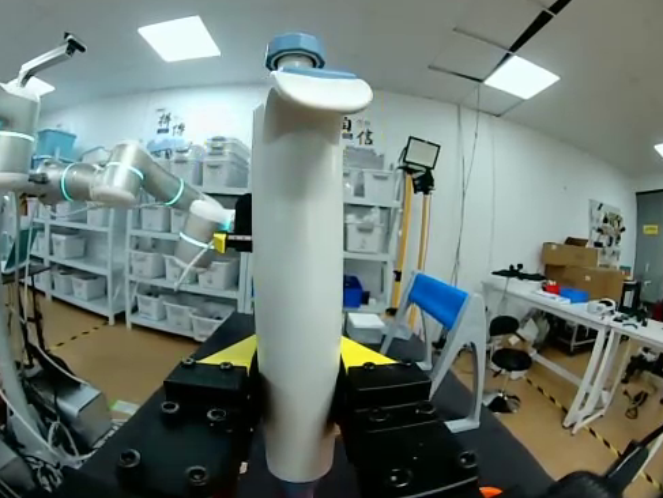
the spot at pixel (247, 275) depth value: 2.19 m
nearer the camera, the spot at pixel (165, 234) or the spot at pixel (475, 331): The spot at pixel (475, 331)
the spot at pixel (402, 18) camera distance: 1.50 m
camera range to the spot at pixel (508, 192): 2.82 m
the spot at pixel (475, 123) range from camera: 2.75 m
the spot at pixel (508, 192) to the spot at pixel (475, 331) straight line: 3.11 m
